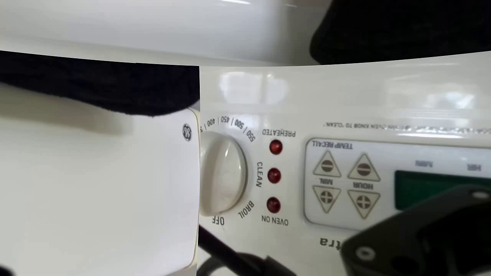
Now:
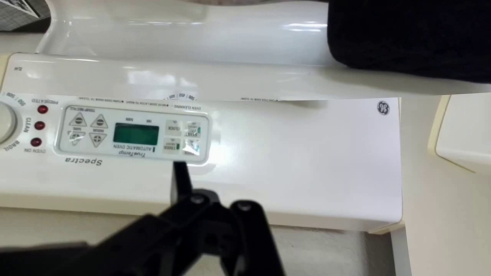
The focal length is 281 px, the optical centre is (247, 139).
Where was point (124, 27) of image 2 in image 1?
out of view
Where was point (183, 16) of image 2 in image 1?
out of view
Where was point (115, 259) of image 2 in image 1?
on the gripper
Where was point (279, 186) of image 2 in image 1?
out of view
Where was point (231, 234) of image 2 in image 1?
on the gripper
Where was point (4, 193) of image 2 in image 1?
out of view
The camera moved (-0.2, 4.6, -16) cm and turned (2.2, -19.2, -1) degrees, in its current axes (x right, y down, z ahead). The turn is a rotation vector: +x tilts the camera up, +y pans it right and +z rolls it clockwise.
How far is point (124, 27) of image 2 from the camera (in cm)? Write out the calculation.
Match in image 1: out of view, so can't triangulate
Depth ≈ 47.0 cm
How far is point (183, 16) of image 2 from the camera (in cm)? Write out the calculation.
Match in image 1: out of view, so can't triangulate
Depth ≈ 45.3 cm
